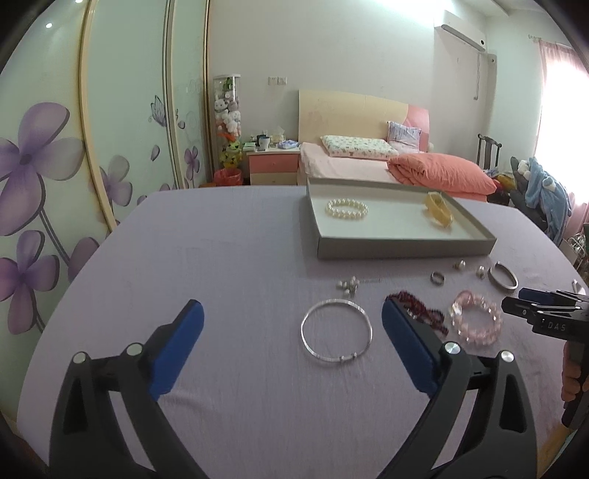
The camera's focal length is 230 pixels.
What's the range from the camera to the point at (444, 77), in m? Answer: 1.684
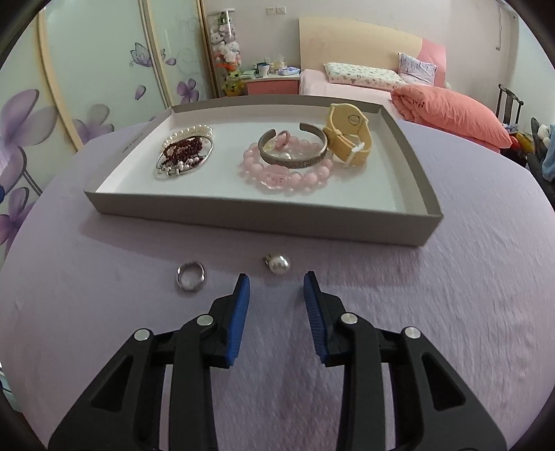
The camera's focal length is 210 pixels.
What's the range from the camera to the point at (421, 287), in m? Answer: 0.117
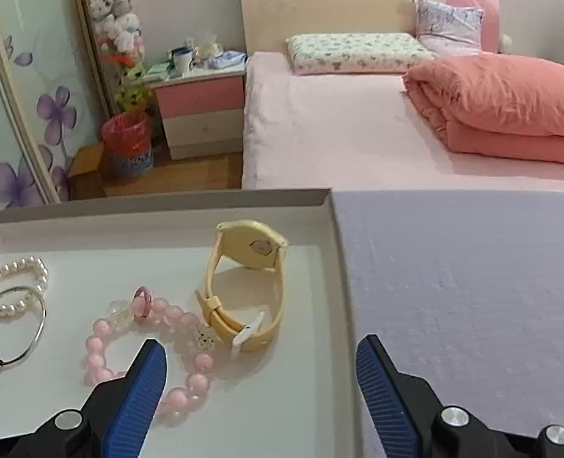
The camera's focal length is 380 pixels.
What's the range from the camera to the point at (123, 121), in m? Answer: 1.821
